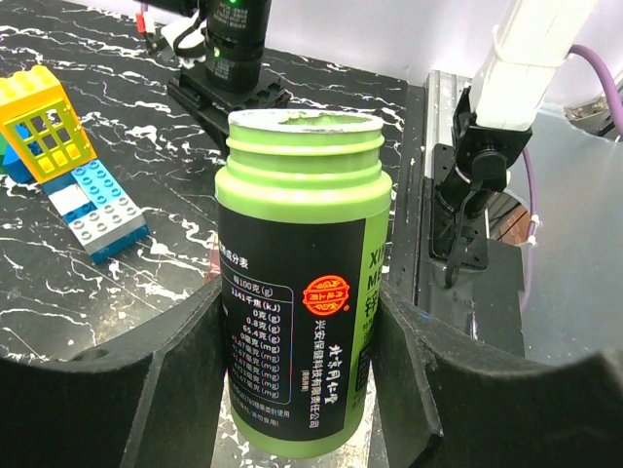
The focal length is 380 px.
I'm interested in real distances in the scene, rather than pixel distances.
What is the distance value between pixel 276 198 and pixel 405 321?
0.04 metres

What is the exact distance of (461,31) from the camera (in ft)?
2.00

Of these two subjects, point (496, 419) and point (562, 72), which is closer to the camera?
point (496, 419)

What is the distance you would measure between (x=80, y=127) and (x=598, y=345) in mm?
602

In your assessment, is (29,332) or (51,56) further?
(51,56)

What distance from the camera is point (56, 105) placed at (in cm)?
35.4

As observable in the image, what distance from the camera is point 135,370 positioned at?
6.4cm

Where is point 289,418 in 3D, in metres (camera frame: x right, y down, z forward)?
(-0.004, 0.054, 0.112)

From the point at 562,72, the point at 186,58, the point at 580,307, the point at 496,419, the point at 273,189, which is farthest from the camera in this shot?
the point at 562,72

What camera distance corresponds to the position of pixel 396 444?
95mm

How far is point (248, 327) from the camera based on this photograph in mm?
104

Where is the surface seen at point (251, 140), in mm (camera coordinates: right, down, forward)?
(-12, -22, 87)

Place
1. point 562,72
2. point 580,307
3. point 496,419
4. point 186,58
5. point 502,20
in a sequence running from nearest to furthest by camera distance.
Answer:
point 496,419
point 502,20
point 186,58
point 580,307
point 562,72

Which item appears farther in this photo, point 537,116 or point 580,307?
point 537,116

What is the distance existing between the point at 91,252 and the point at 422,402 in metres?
0.39

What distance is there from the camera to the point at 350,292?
0.10 m

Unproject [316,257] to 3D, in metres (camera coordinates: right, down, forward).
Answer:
(0.003, 0.005, 0.091)

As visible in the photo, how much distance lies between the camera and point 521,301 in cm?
43.6

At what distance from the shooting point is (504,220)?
19.86 inches

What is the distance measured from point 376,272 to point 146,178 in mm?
428

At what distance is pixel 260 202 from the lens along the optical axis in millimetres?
88

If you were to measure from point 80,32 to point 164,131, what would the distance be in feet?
0.91

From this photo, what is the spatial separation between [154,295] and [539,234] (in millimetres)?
479
